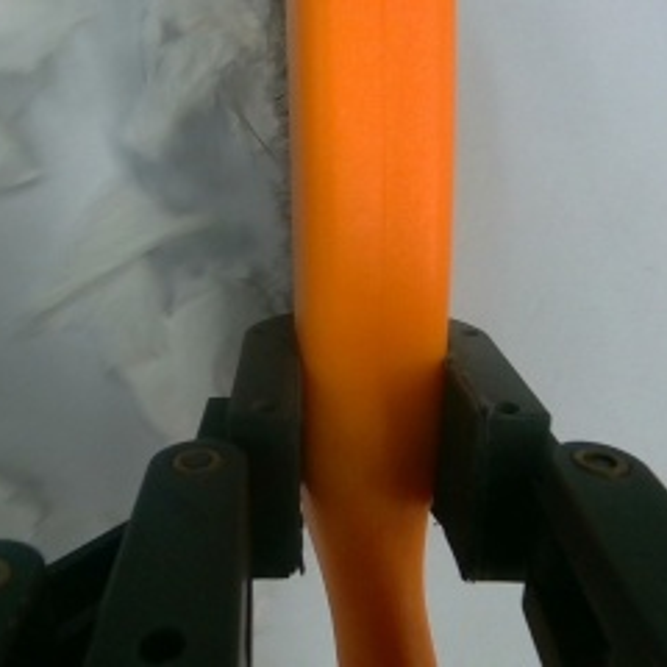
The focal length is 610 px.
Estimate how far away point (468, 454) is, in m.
0.079
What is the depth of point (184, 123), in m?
0.146
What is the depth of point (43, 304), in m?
0.140
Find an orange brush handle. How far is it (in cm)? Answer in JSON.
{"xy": [371, 48], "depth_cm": 8.0}
